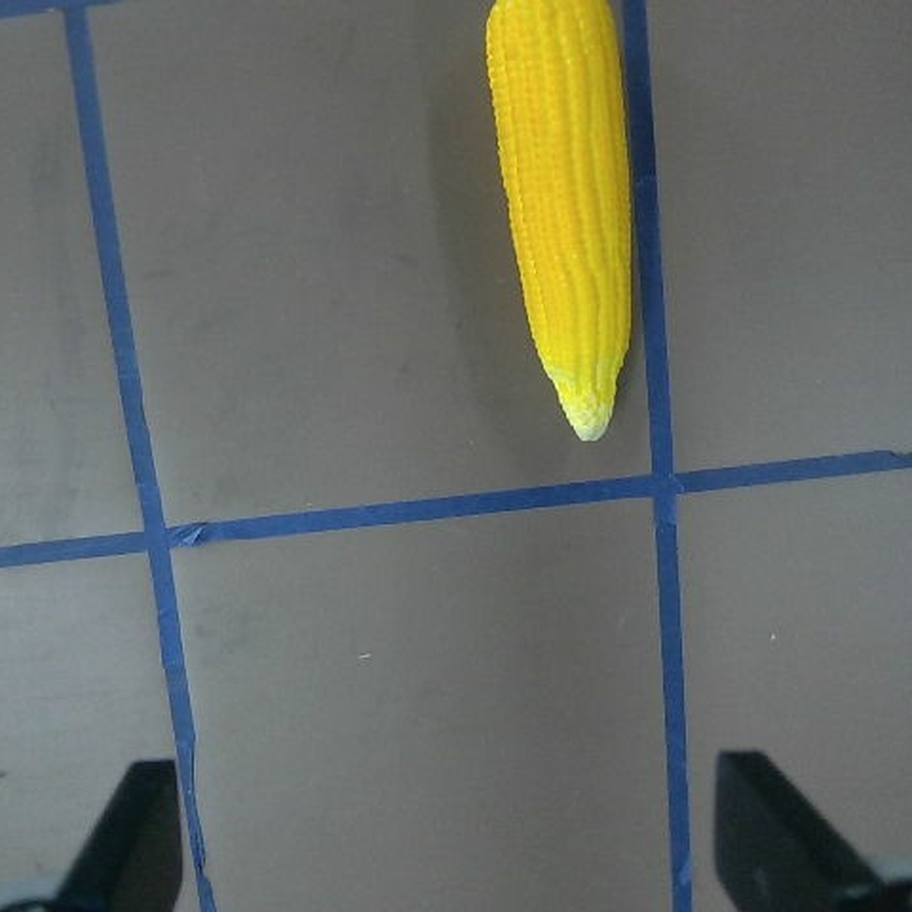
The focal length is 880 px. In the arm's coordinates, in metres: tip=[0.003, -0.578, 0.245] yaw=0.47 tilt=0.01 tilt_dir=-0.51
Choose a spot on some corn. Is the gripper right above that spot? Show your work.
Corn: at (551, 48)
Spot straight below the gripper: (404, 525)
Gap right in the image ≈ 0.056 m
Gap up in the image ≈ 0.189 m
Image right, in the arm's axes = (cos(yaw), sin(yaw)) = (cos(0.47), sin(0.47)) = (0.892, 0.453)
Image up, in the arm's axes = (-sin(yaw), cos(yaw)) = (-0.453, 0.892)
Move = gap right * image right + gap up * image up = 0.056 * (0.892, 0.453) + 0.189 * (-0.453, 0.892) = (-0.036, 0.194) m
Goal = tip + move = (0.003, -0.578) + (-0.036, 0.194) = (-0.033, -0.384) m
Length of the move = sqrt((-0.036)^2 + 0.194^2) = 0.197 m
Lined up (within 0.02 m)? 0.197 >= 0.02, so no
